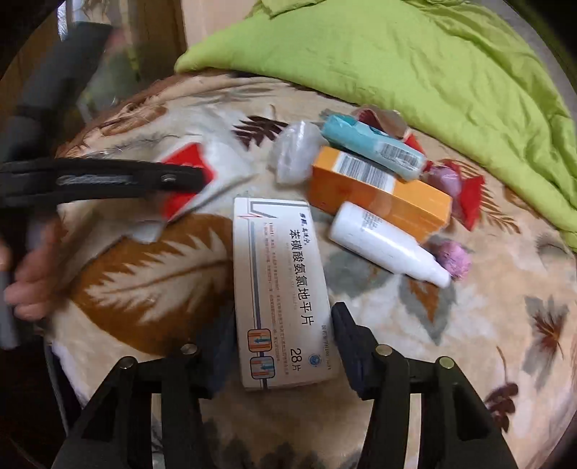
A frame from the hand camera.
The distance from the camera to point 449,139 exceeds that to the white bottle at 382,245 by 12 centimeters.
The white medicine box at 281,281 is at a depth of 12 centimeters.
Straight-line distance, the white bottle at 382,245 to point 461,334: 9 centimeters.
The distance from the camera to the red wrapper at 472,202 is 13 centimeters.
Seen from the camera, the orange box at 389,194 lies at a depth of 13 centimeters.
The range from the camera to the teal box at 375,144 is 12 centimeters.
